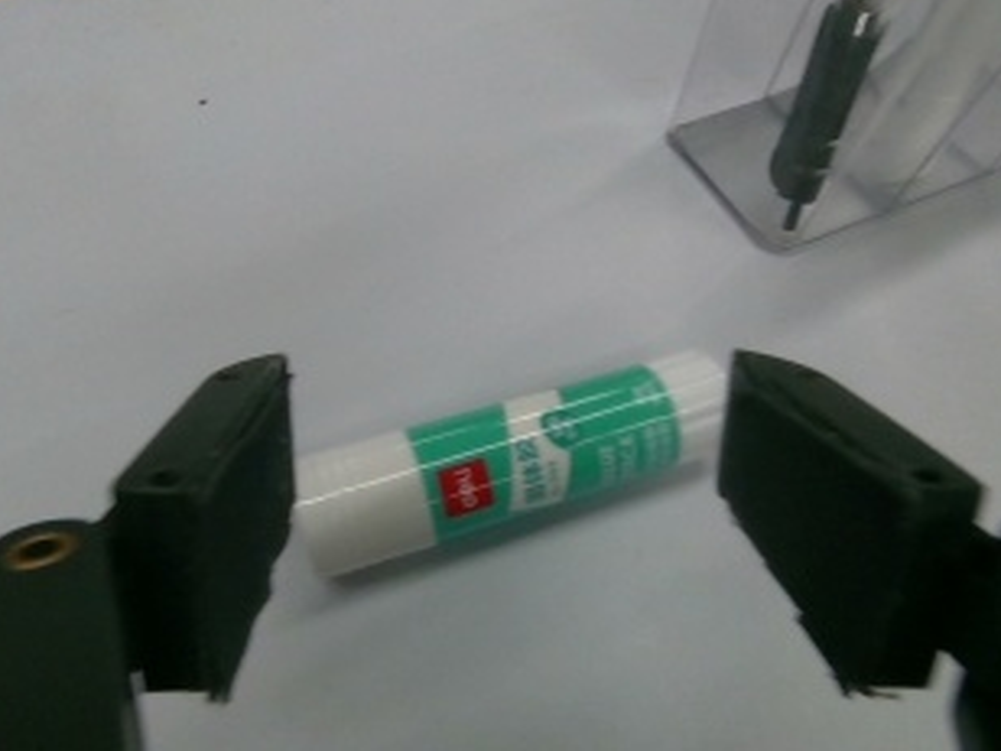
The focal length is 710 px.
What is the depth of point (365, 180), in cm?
22.0
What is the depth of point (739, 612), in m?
0.154
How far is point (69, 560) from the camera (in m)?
0.063
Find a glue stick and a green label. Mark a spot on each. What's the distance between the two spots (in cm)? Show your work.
Glue stick: at (417, 486), depth ≈ 14.3 cm
Green label: at (557, 447), depth ≈ 14.8 cm
Difference in the image plane ≈ 3.0 cm
Depth difference = 14.8 - 14.3 = 0.5 cm
Straight-line distance = √(difference in the image plane² + depth difference²) = √(3.0² + 0.5²) = 3.0 cm
